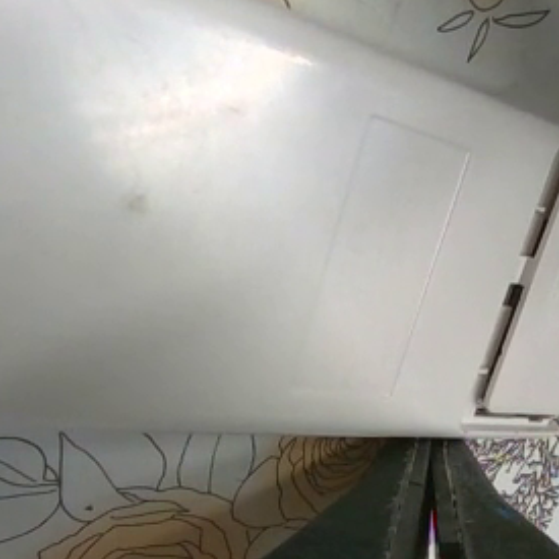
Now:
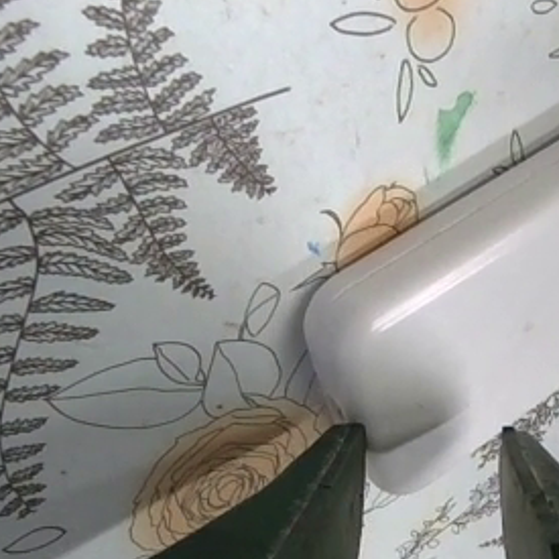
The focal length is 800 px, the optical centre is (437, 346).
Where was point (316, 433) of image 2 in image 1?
[239, 525]
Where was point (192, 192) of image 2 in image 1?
out of view
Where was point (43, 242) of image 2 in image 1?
out of view
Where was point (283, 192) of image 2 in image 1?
hidden
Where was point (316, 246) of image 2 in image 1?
hidden
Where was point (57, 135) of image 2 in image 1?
out of view
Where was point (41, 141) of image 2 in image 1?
out of view
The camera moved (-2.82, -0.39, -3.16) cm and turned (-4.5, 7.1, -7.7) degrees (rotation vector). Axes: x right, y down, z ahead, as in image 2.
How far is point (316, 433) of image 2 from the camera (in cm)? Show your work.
In image 1: (239, 525)
Lens distortion: small
With the camera's turn undone = (239, 525) rotated by (4.5, -7.1, 7.7) degrees = (115, 431)
Parallax in x = 115 - 316 = -201 px
Pixels from centre = 115 - 437 = -322 px
Depth = (focal length * move right - pixels from centre * move ahead) / parallax = (800 * (-2.82) - (-322) * (-3.16)) / (-201) = (-2256 - 1017.52) / (-201) = -3273.52 / (-201) = 16.3 cm
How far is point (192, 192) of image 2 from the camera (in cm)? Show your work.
In image 1: out of view, so can't triangulate
Depth by eye ~ 11.5 cm
